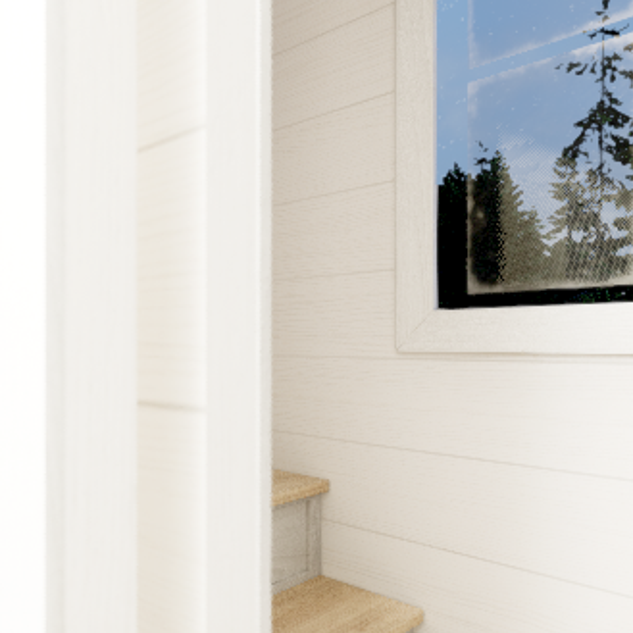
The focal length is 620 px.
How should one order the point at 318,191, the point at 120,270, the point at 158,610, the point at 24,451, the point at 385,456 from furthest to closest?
the point at 318,191
the point at 385,456
the point at 158,610
the point at 120,270
the point at 24,451

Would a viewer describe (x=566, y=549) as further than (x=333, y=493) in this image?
No

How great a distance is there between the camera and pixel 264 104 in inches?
20.8

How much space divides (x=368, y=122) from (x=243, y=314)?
4.14 ft

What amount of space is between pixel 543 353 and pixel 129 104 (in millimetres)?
1129

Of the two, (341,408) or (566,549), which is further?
(341,408)

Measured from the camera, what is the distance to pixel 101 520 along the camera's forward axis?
38 cm

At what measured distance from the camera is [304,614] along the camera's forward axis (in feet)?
4.67

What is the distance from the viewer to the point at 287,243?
179cm

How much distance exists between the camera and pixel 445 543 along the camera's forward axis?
1.48 m

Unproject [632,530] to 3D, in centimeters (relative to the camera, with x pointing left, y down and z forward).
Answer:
(-58, 41, 128)

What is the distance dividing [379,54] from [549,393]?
916 mm

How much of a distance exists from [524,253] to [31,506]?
193 feet

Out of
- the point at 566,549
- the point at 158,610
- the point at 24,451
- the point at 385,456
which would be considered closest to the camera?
the point at 24,451

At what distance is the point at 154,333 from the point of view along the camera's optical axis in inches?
19.9

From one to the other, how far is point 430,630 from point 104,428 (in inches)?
53.3

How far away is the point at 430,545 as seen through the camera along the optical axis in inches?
59.3

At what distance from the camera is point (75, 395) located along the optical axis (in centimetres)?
37

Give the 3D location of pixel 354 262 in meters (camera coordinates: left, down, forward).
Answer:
(-0.09, -0.14, 1.66)

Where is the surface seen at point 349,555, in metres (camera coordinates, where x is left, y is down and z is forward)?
(-0.07, 0.63, 1.63)

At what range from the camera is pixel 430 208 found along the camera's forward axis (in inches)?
59.8

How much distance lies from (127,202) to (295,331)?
1.36 m
